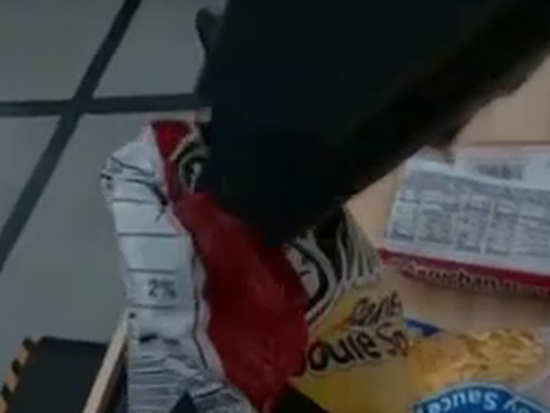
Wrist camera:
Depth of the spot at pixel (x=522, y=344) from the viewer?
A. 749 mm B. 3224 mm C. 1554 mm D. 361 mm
D
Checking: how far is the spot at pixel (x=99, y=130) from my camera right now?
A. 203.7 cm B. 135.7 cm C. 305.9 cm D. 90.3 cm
A
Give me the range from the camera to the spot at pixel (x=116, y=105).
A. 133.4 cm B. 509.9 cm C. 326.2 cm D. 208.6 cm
D
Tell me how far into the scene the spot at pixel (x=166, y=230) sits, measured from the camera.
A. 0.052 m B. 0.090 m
B
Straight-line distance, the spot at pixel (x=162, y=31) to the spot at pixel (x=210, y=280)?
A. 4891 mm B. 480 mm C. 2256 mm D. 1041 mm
C
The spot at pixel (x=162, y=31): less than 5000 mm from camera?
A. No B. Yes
B
